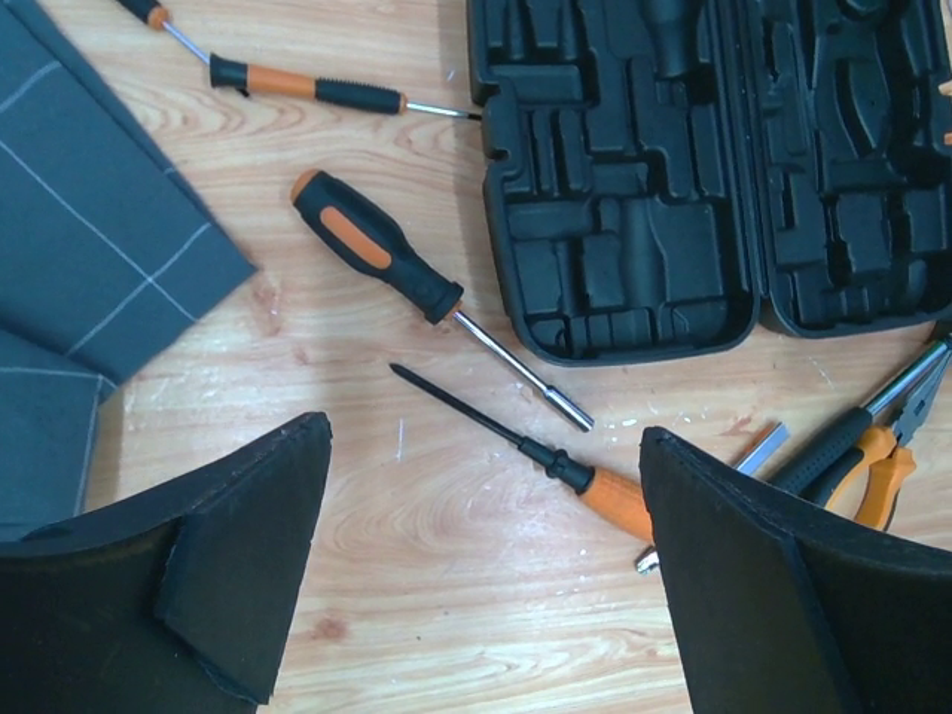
Query: Which direction, right or left, would you tug the black-and-orange screwdriver at [246, 78] to get it nearer the middle of the image? Format: JSON
Result: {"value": "right"}
Query: Compared with the spot now at the image centre, does the black-and-orange screwdriver at [246, 78] slip out of the picture earlier or later when the camera turns right? Format: JSON
Result: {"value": "earlier"}
